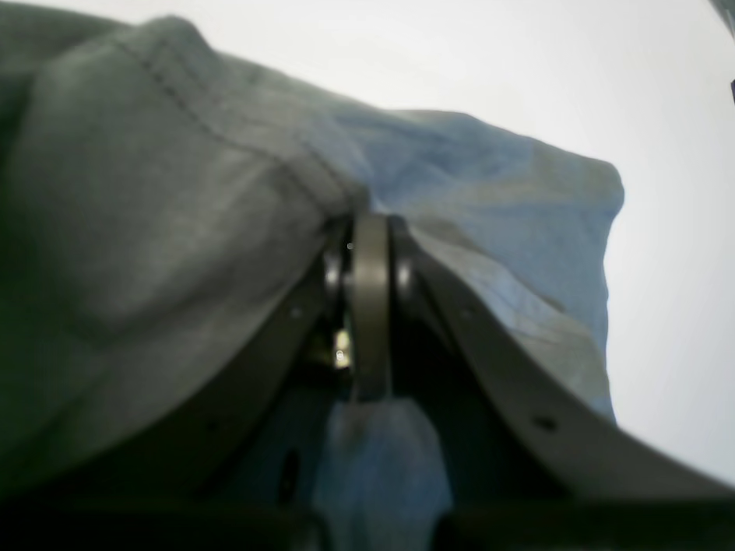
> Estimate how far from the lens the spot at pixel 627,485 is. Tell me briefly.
0.048 m, roughly.
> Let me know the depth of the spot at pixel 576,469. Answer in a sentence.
Its depth is about 0.050 m.
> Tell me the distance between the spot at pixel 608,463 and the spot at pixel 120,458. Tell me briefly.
Looks like 0.060 m.
